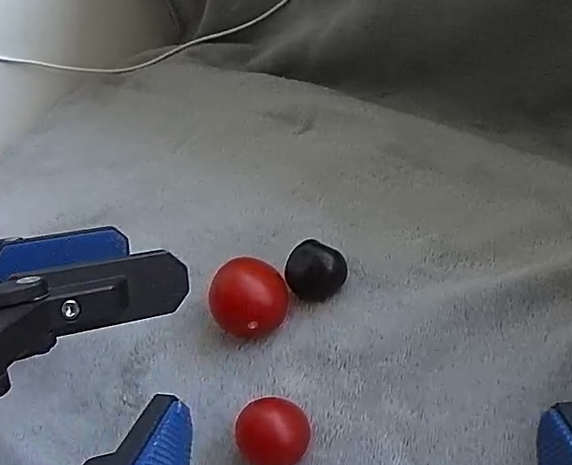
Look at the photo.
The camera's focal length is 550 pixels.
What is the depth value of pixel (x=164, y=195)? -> ~0.298 m.
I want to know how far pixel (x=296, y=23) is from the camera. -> ~0.361 m.
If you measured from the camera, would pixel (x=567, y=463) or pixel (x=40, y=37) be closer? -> Pixel (x=567, y=463).
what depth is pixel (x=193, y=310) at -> ~0.236 m.
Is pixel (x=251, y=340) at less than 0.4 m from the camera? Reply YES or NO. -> YES.
